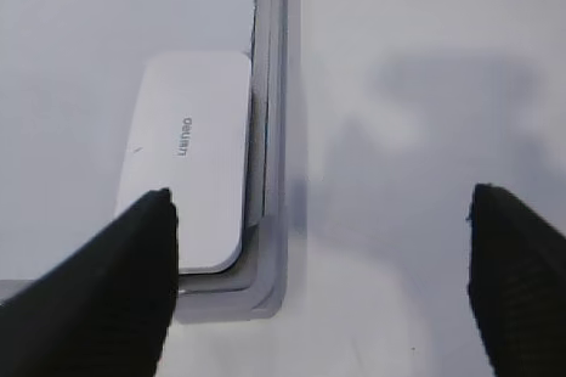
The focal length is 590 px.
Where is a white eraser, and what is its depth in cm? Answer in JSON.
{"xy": [191, 119], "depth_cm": 31.3}
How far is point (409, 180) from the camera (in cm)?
33.9
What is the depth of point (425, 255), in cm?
31.3
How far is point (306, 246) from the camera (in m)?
0.317
